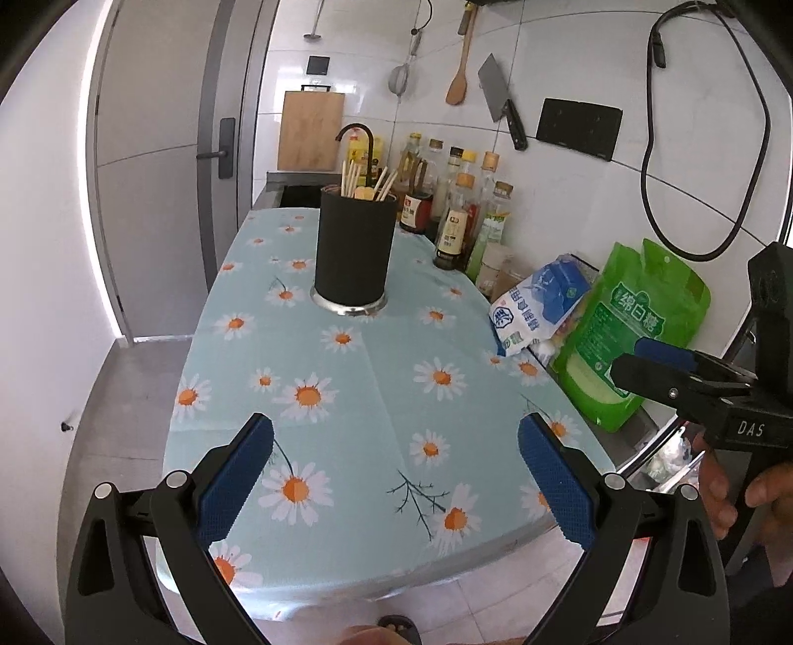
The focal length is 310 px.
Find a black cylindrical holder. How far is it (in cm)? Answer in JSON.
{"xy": [356, 229], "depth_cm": 36.4}
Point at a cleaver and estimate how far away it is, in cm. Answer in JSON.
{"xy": [491, 79], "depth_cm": 49.1}
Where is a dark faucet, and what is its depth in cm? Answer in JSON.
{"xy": [362, 126], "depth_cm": 95.2}
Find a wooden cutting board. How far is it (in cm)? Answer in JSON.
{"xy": [312, 115], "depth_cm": 99.1}
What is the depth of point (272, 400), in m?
0.287
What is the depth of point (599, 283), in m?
0.336
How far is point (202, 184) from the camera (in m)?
1.041
